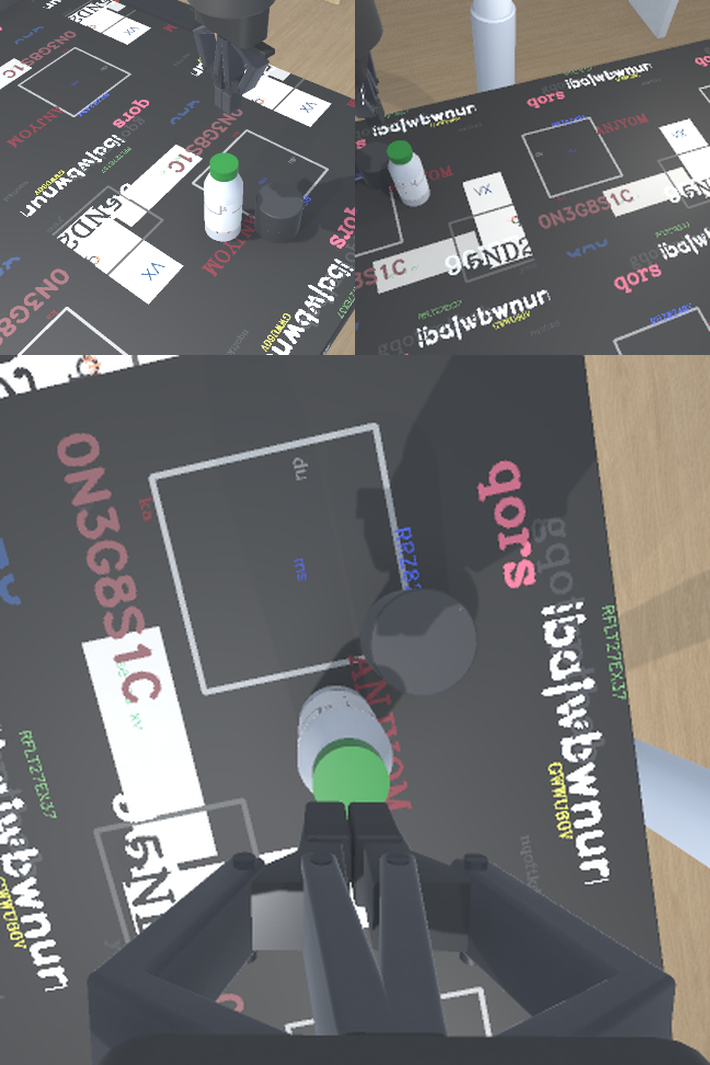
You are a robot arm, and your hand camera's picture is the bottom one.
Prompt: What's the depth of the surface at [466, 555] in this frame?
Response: About 310mm

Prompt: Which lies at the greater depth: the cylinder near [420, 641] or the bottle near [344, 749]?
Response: The cylinder

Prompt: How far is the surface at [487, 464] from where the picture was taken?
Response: About 301mm

